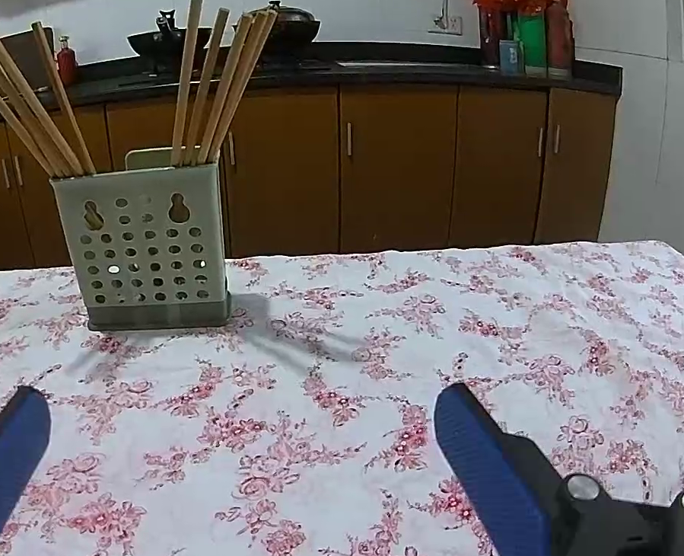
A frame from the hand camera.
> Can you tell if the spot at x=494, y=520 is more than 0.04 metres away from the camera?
yes
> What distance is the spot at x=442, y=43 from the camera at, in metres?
1.88
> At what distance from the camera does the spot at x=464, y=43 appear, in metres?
1.89
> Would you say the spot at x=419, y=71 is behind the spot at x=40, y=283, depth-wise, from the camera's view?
yes
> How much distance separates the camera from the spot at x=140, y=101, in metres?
1.28
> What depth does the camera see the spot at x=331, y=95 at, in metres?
1.39
